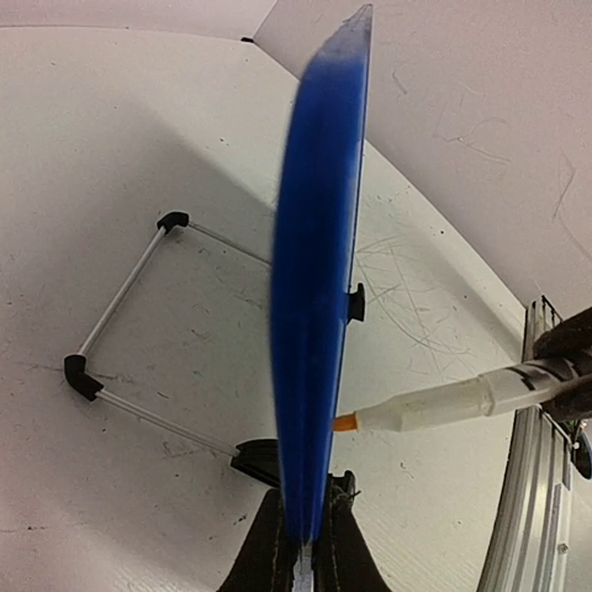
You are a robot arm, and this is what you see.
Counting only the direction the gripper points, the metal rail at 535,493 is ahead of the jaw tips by 6.2in.
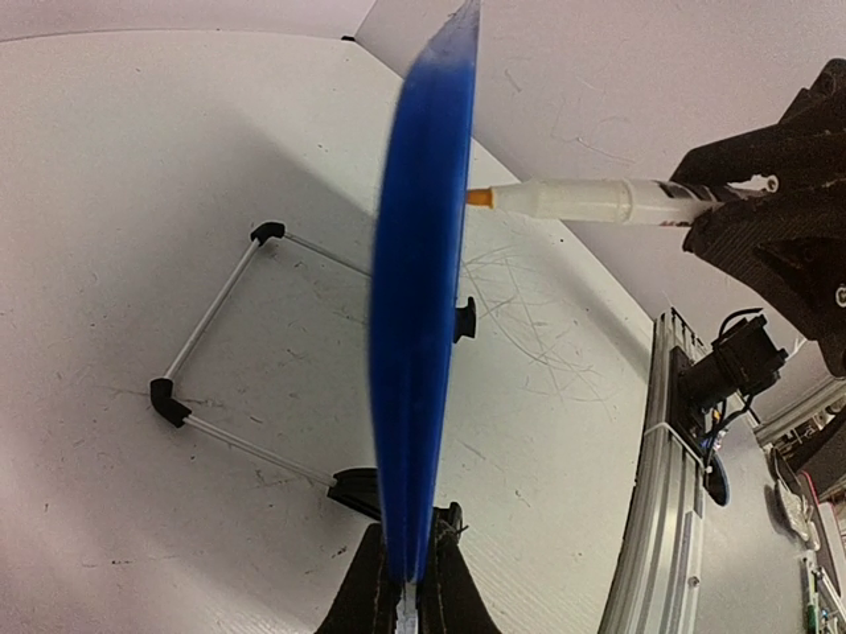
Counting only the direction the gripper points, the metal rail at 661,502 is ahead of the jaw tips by 7.0in.
